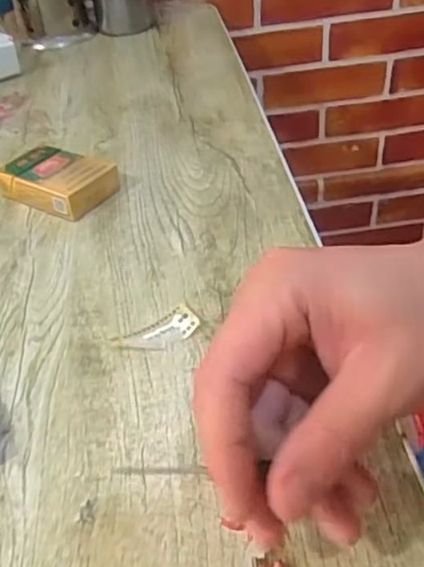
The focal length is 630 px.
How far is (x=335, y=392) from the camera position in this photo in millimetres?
227

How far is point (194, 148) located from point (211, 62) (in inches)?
8.43

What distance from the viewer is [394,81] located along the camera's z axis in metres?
1.079

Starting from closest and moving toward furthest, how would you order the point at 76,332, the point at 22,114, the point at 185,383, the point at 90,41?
the point at 185,383
the point at 76,332
the point at 22,114
the point at 90,41

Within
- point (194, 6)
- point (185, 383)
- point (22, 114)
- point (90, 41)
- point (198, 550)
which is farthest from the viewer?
point (194, 6)

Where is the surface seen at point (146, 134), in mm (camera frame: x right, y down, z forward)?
(-63, -140, 583)

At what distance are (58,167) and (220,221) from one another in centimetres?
13.9

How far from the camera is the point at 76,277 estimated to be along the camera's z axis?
421mm

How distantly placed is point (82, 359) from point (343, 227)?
95.6cm

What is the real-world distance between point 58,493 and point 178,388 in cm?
8.1

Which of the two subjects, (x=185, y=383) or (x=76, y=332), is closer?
(x=185, y=383)

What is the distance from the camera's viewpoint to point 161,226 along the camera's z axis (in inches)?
18.17

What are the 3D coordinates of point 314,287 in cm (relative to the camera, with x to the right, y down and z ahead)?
(3.7, 0.1, 23.0)

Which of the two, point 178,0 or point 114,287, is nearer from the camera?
point 114,287

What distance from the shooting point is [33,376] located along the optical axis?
0.356m

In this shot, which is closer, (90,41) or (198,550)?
(198,550)

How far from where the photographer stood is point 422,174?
3.921 ft

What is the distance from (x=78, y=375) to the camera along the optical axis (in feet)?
1.161

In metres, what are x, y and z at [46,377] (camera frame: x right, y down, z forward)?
(-0.093, 0.052, 0.354)

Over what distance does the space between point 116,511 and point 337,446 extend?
0.120m

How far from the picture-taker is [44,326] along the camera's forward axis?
0.389 metres

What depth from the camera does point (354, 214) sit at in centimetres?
122.5

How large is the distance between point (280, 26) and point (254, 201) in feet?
1.972
